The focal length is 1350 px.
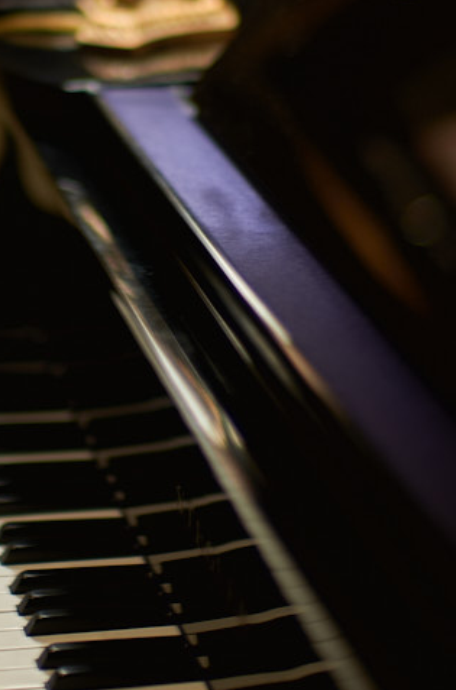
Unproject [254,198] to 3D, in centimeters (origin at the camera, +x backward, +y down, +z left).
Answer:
(-119, -13, -2)

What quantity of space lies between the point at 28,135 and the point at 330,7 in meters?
0.41

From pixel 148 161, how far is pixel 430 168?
0.36m

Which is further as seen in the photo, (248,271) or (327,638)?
(248,271)

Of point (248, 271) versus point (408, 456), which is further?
point (248, 271)

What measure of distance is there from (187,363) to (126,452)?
0.22 m

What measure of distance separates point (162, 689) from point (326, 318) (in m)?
0.32

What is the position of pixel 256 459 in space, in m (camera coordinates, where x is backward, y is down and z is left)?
(-0.97, 0.08, -0.02)

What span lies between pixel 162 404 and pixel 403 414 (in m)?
0.34

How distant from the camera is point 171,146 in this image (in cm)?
129

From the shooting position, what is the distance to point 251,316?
101 centimetres

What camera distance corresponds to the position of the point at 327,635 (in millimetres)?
901

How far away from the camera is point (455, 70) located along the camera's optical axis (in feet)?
3.36

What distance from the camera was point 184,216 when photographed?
1.16m

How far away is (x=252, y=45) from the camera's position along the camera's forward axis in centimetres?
127

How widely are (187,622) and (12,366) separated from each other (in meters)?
0.49

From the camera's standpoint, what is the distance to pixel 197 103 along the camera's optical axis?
4.38ft

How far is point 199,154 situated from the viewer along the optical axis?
1279 millimetres

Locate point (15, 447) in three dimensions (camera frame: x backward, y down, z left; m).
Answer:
(-1.39, 0.10, 0.22)

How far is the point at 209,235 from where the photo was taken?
112cm
